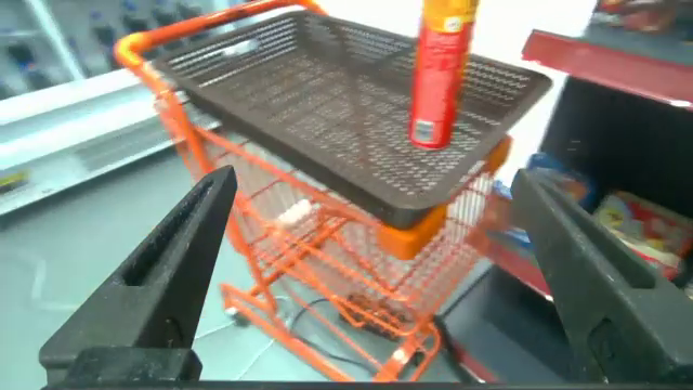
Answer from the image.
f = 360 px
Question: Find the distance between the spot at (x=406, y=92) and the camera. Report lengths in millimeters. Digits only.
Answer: 591

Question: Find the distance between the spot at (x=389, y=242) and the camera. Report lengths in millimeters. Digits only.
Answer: 379

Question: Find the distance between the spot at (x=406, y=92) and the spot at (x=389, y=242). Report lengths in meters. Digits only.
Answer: 0.314

